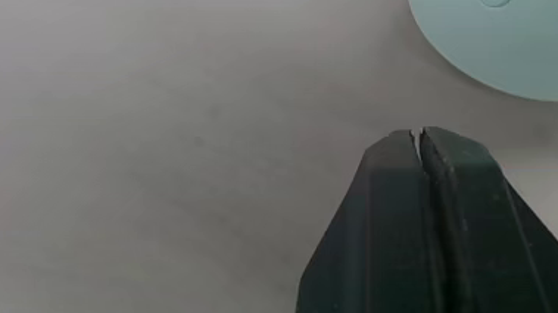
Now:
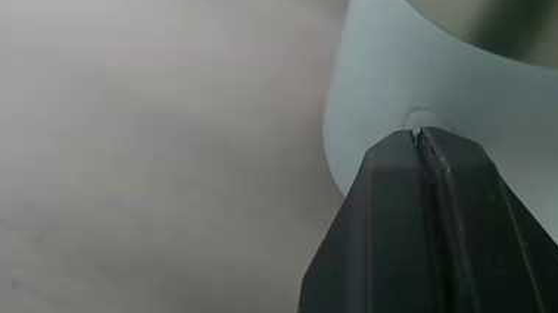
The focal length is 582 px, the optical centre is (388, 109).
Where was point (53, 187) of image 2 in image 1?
[230, 77]
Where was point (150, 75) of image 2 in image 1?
[295, 3]
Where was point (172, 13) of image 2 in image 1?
out of view
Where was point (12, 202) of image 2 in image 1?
[203, 86]
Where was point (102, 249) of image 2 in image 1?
[267, 119]
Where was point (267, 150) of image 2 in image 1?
[383, 59]
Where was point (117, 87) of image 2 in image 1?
[270, 11]
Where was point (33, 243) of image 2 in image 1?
[219, 113]
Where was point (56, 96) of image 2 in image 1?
[227, 15]
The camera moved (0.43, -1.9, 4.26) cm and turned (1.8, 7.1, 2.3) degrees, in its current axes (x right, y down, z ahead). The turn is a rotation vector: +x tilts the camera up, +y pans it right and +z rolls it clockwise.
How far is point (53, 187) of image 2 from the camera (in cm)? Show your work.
Same point in image 1: (230, 77)
Lens distortion: small
Corrected for the turn = (230, 77) rotated by (-1.8, -7.1, -2.3) degrees = (149, 102)
Disparity in x = 149 - 53 = 96 px
Pixels from centre = 149 - 388 = -239 px
Depth = (focal length × move right - pixels from centre × move ahead) / disparity = (582 × 0.43 - (-239) × 4.26) / 96 = (250.26 - (-1018.14)) / 96 = 1268.4 / 96 = 13.2 cm
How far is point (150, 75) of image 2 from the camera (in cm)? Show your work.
Same point in image 1: (295, 3)
Lens distortion: small
Corrected for the turn = (295, 3) rotated by (-1.8, -7.1, -2.3) degrees = (216, 24)
Disparity in x = 216 - 150 = 66 px
Pixels from centre = 216 - 388 = -172 px
Depth = (focal length × move right - pixels from centre × move ahead) / disparity = (582 × 0.43 - (-172) × 4.26) / 66 = (250.26 - (-732.72)) / 66 = 982.98 / 66 = 14.9 cm
